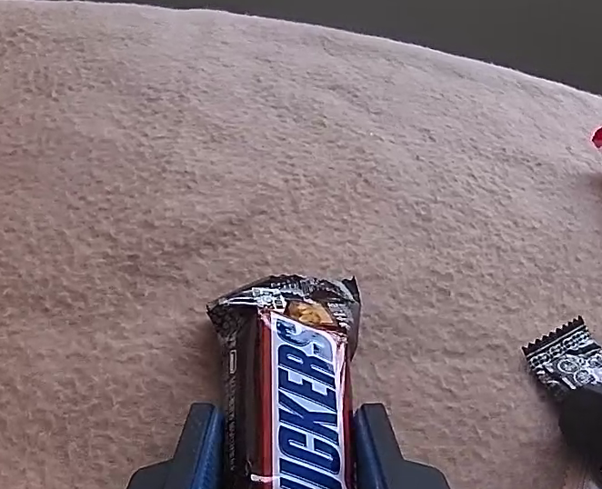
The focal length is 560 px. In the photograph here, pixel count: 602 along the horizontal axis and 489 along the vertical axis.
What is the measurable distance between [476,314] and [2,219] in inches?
5.72

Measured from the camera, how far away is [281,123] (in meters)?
0.202

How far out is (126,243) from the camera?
0.152 meters

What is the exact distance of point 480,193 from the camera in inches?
7.87

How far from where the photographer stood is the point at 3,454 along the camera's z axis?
0.107m

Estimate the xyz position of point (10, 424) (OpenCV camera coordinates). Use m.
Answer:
(-0.067, 0.041, 0.112)

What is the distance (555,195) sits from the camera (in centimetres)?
21.1

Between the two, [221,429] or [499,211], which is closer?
[221,429]

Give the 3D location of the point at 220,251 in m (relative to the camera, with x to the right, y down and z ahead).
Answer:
(-0.023, 0.002, 0.158)

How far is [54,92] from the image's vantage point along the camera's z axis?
192 millimetres

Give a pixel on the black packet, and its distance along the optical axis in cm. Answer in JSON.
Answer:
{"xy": [566, 357], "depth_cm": 15.3}

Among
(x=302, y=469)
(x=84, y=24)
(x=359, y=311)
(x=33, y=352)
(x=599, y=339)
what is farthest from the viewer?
(x=84, y=24)

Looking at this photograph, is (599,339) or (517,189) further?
(517,189)

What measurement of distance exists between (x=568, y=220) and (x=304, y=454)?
0.152 meters

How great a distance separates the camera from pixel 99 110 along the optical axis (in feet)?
0.617

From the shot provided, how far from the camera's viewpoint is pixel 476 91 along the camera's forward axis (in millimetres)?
249

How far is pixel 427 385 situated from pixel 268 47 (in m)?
0.162

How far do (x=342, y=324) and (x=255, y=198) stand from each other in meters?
0.057
